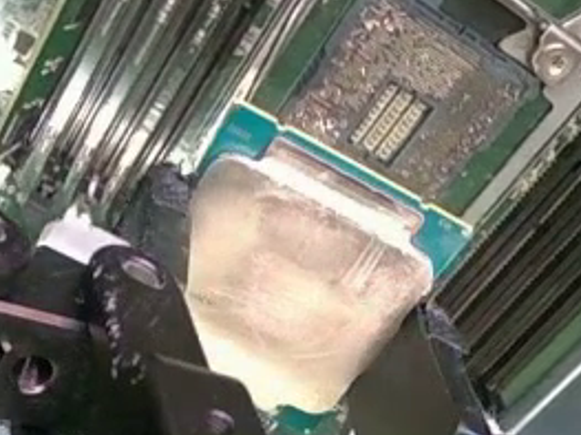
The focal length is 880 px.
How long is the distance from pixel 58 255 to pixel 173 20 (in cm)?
11.0

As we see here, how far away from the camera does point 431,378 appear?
13.7cm

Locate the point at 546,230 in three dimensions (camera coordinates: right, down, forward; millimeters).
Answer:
(70, 4, 247)

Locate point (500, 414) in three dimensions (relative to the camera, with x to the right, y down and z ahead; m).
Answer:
(0.065, 0.061, 0.271)

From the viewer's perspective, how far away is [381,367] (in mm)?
151

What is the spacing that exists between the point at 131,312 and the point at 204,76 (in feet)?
0.415

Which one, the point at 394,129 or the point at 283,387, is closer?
the point at 283,387

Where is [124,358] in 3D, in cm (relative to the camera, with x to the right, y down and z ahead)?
(-1.8, 1.6, 9.5)

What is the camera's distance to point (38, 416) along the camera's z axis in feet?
0.342

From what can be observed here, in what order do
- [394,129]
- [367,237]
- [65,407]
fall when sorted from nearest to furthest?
1. [65,407]
2. [367,237]
3. [394,129]

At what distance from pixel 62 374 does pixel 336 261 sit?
0.054 m

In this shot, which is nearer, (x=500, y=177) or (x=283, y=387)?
(x=283, y=387)

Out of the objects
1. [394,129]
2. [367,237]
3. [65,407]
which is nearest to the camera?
[65,407]

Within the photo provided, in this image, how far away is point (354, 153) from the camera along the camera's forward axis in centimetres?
23.1

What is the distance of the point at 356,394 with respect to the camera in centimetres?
15.3

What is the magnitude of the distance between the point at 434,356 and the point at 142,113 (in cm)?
11.5

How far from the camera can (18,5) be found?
0.214m

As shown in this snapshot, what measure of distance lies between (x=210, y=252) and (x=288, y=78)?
89 mm

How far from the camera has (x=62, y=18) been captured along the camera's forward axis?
0.187 m

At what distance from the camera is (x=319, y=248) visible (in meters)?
0.143

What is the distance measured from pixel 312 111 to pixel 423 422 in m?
0.110

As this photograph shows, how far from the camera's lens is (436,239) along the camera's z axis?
0.147 meters

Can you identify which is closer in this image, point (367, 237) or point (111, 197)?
point (367, 237)
